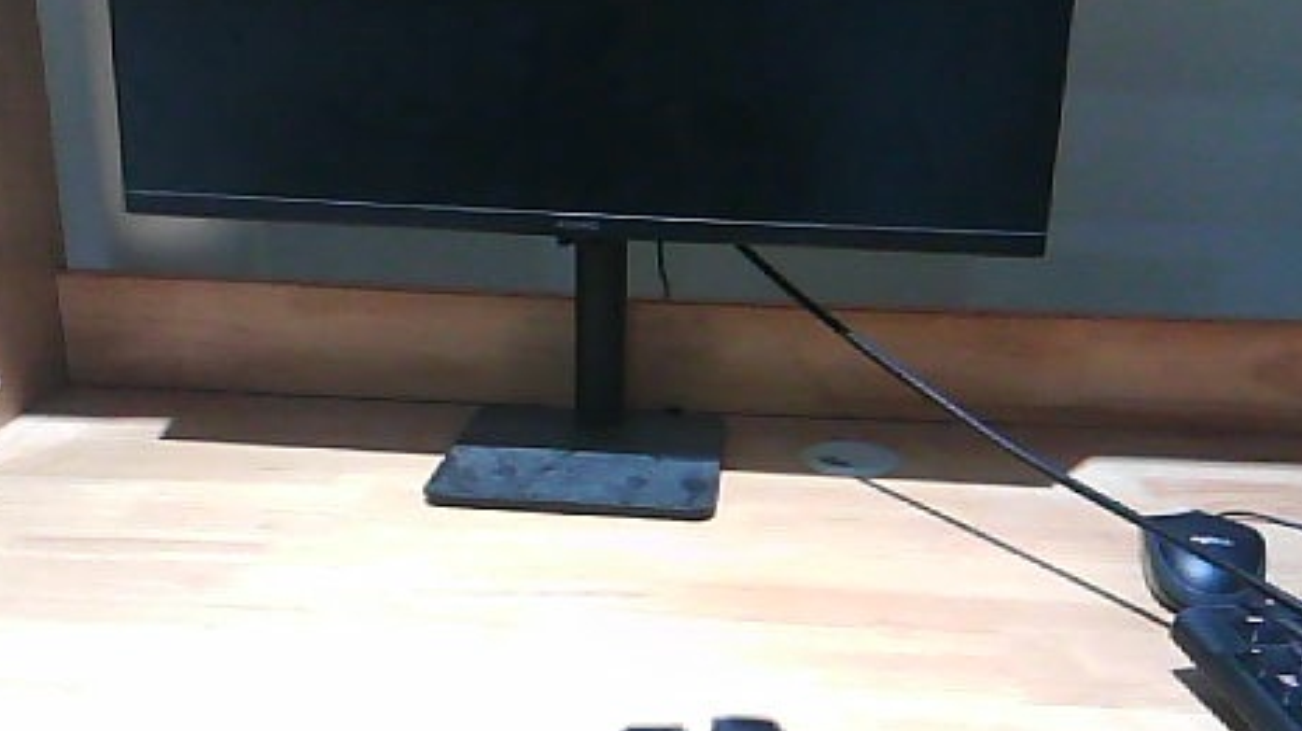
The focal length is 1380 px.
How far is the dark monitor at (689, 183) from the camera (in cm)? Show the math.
Real size ≈ 54.9 cm
Endpoints: (124, 183), (1051, 183)
Apparent size = 1051 − 124 = 927 px
Depth = focal length × real size / apparent size = 1380 × 54.9 / 927 = 81.7 cm
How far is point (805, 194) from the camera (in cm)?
84.2
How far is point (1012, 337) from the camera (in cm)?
100.7
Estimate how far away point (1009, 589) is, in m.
0.755
